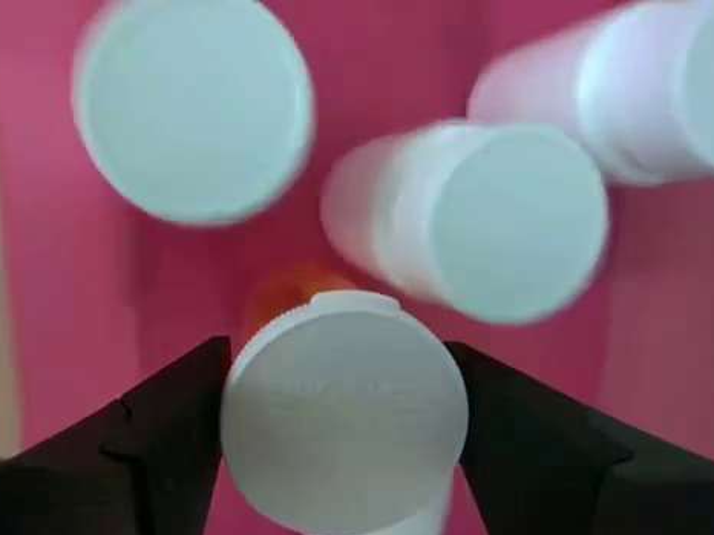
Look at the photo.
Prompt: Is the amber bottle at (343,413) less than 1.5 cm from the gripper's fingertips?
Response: No.

